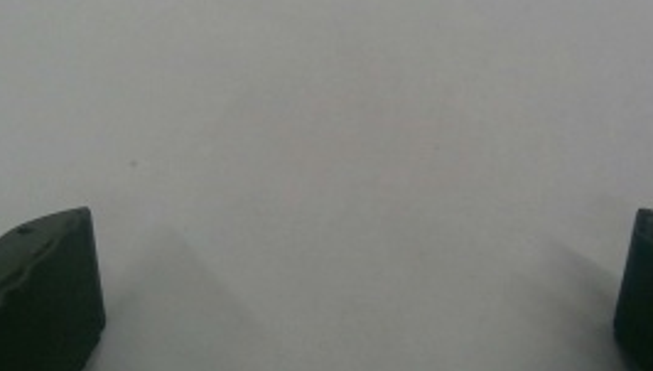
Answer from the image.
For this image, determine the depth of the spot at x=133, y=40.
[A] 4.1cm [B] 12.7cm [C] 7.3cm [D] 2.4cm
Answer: [B]
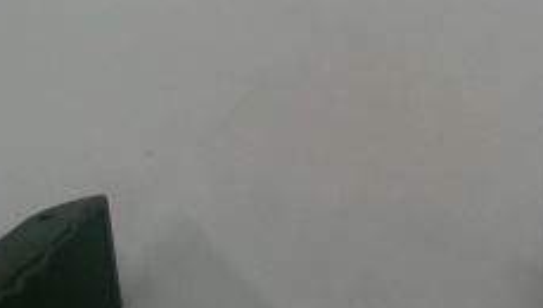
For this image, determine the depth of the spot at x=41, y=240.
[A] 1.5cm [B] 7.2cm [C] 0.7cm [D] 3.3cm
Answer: [B]
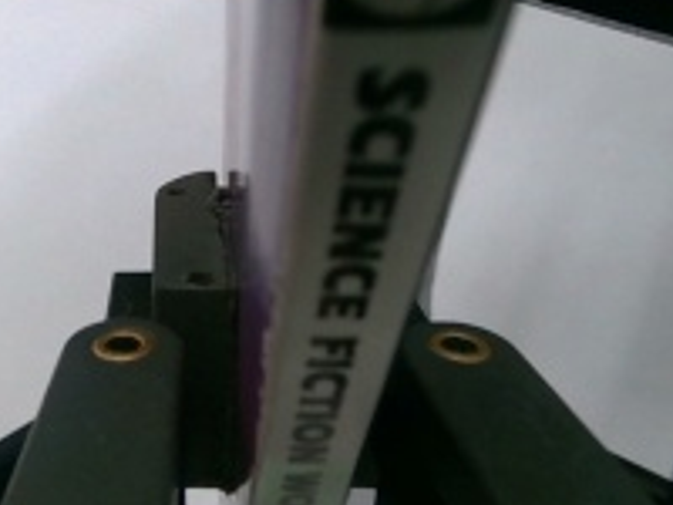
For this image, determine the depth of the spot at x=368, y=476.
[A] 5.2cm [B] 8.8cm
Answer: [B]
